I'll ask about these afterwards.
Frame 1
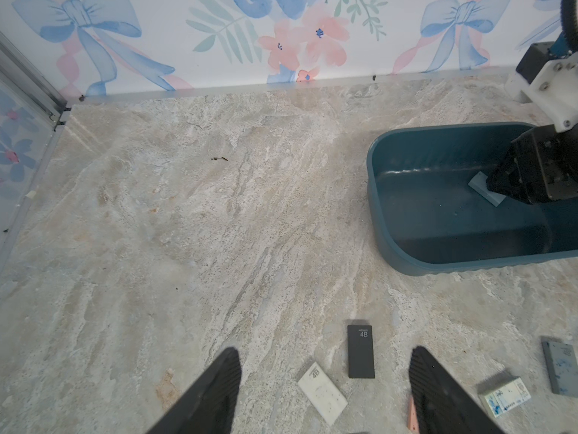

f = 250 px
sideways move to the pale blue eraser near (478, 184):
right: 20.3 centimetres
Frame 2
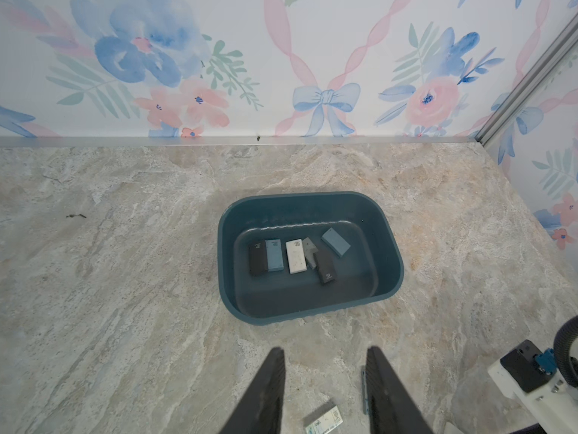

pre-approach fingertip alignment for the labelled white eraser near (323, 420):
left: 0.5 centimetres, down: 23.9 centimetres
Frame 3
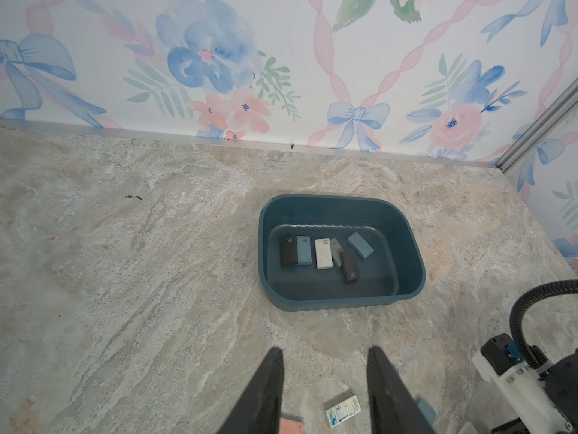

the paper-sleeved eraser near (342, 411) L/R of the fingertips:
right
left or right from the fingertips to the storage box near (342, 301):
right
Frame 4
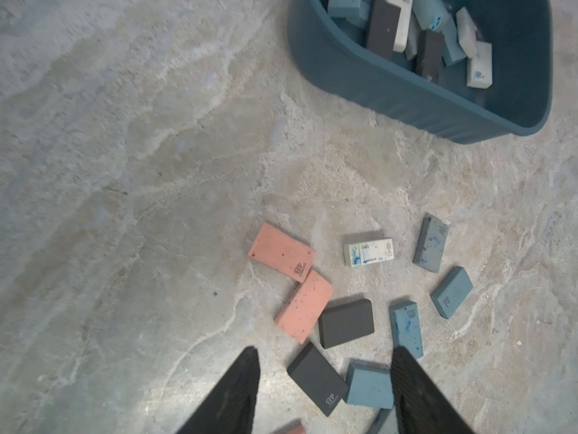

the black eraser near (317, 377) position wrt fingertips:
left: 0.7 centimetres, down: 9.4 centimetres, forward: 5.1 centimetres
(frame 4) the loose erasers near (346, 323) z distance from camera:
19.5 centimetres
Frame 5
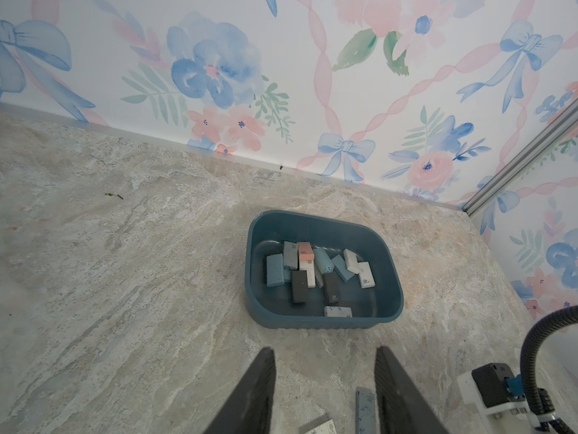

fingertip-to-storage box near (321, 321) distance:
23.5 centimetres
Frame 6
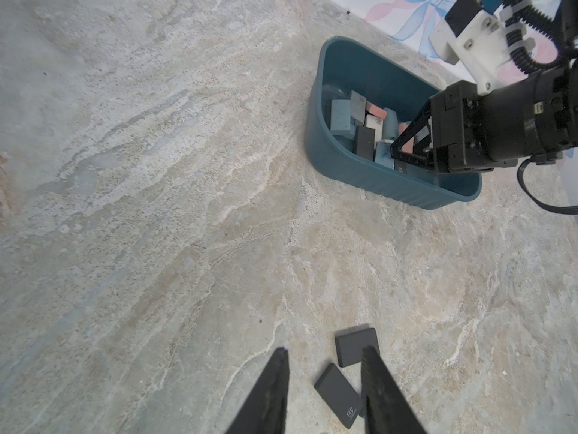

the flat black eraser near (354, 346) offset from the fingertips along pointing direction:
10.2 centimetres
